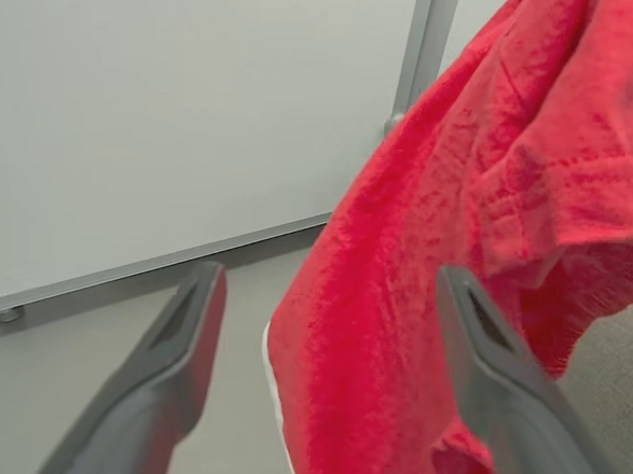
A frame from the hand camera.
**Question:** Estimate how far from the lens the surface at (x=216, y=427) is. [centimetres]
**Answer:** 59.9 cm from the camera.

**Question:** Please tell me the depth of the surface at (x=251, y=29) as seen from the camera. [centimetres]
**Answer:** Close to 60.1 cm.

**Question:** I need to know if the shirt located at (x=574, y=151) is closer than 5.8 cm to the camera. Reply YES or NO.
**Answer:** NO

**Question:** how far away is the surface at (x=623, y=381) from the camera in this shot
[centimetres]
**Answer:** Maybe 39.6 cm.

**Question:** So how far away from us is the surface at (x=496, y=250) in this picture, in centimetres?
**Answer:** Depth: 11.2 cm.

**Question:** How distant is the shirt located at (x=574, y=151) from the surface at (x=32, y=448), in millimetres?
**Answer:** My estimate is 621 mm.

